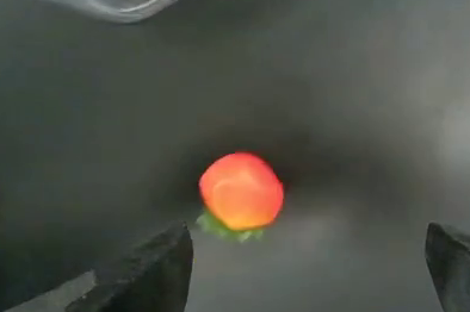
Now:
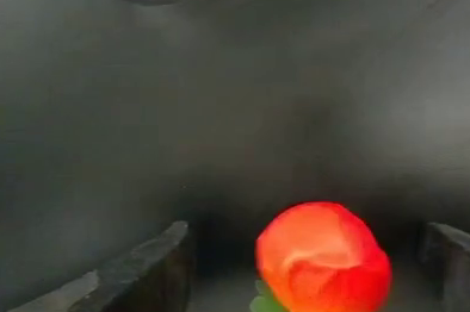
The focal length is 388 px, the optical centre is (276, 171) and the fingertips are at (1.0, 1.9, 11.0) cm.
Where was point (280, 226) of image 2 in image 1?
[213, 168]
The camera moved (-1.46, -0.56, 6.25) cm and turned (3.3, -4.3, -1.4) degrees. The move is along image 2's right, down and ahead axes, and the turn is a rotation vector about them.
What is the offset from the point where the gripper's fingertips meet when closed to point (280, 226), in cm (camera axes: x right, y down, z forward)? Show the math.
Match in image 1: (213, 168)
Lens distortion: small
Corrected for the turn = (213, 168) rotated by (-3.3, 4.3, 1.4) degrees = (242, 189)
Disparity in x = 242 - 280 = -38 px
Pixels from centre = 242 - 276 = -34 px
Depth = (focal length * move right - pixels from centre * move ahead) / disparity = (388 * (-1.46) - (-34) * 6.25) / (-38) = (-566.48 - (-212.5)) / (-38) = -353.98 / (-38) = 9.3 cm
Right of the camera = (x - centre x) * depth / focal length = (280 - 276) * 9.3 / 388 = 0.1 cm
Down from the camera = (y - centre y) * depth / focal length = (226 - 171) * 9.3 / 388 = 1.3 cm
Offset = (right, down, depth) - fingertips = (0.1, 1.3, 9.3) - (1.0, 1.9, 11.0) = (-0.9, -0.6, -1.7) cm
Between the fingers? maybe
